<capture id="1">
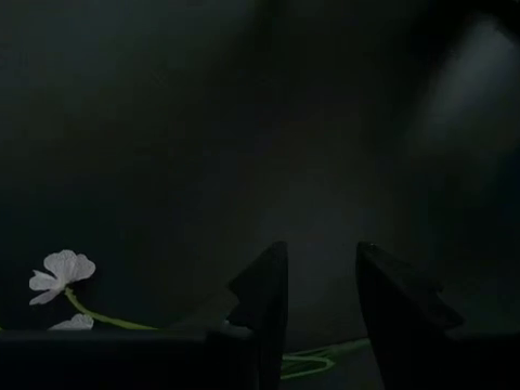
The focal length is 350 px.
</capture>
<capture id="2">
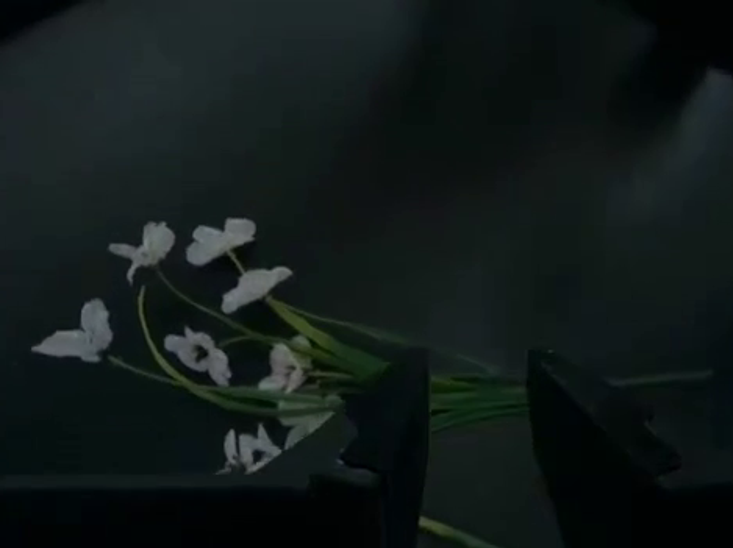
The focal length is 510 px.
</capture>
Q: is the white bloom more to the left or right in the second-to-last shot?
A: Left.
